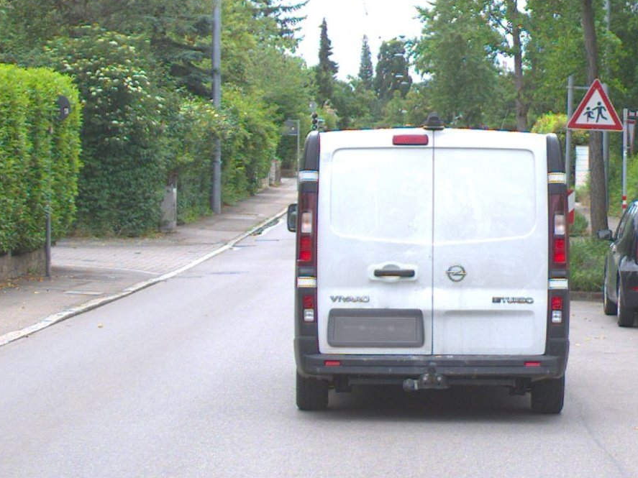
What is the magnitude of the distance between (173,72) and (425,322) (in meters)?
45.0

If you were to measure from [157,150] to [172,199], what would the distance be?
1.53 metres

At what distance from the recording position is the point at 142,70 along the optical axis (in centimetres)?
5440

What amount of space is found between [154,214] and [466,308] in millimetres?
41113

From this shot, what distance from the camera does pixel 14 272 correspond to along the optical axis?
36088 mm

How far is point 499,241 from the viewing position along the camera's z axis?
15667 mm

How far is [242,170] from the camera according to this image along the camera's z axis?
73.8 meters

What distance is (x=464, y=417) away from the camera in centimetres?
1631

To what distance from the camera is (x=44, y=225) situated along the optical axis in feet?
124

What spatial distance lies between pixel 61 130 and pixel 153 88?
16.7 meters

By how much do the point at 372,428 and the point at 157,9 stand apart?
4488 centimetres

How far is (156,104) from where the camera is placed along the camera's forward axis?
2177 inches

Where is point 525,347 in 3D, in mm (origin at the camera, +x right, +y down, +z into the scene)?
(1312, 689, 15648)

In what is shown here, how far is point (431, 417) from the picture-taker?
1625cm

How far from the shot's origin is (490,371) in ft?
51.2

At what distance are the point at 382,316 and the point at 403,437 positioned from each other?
0.92 m

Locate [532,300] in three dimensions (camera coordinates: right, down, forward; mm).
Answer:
(1357, 392, 15624)

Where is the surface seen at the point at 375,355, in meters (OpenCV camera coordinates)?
(0.36, 0.74, 15.69)
